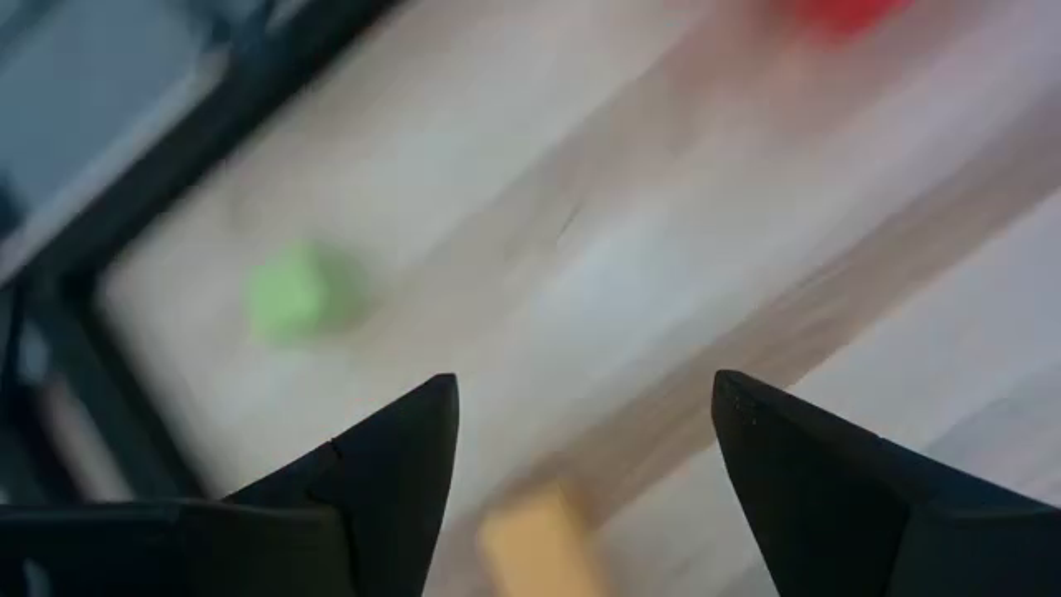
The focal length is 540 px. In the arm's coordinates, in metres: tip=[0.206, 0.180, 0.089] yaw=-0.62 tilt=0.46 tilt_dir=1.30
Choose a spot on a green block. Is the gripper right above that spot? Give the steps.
Green block: pixel (297, 294)
Where the gripper would land: (607, 374)
Offset right in the picture ≈ -0.113 m
Offset up in the picture ≈ 0.030 m
Picture right, in the arm's axes = (cos(yaw), sin(yaw)) = (cos(-0.62), sin(-0.62)) = (0.814, -0.581)
Picture up, in the arm's axes = (-sin(yaw), cos(yaw)) = (0.581, 0.814)
Move = offset right × picture right + offset up × picture up = -0.113 × (0.814, -0.581) + 0.030 × (0.581, 0.814) = (-0.075, 0.090) m
Goal = tip + move = (0.206, 0.180) + (-0.075, 0.090) = (0.131, 0.270) m
Distance to move = √((-0.075)² + 0.090²) = 0.117 m
Lined up (within 0.02 m)? 0.117 ≥ 0.02, so no
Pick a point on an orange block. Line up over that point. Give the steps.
Orange block: pixel (539, 539)
Where the gripper would land: (607, 374)
Offset right in the picture ≈ -0.022 m
Offset up in the picture ≈ -0.054 m
Picture right, in the arm's axes = (cos(yaw), sin(yaw)) = (cos(-0.62), sin(-0.62)) = (0.814, -0.581)
Picture up, in the arm's axes = (-sin(yaw), cos(yaw)) = (0.581, 0.814)
Move = offset right × picture right + offset up × picture up = -0.022 × (0.814, -0.581) + (-0.054) × (0.581, 0.814) = (-0.049, -0.031) m
Goal = tip + move = (0.206, 0.180) + (-0.049, -0.031) = (0.157, 0.149) m
Distance to move = √((-0.049)² + (-0.031)²) = 0.058 m
Lined up already (within 0.02 m)? 0.058 ≥ 0.02, so no
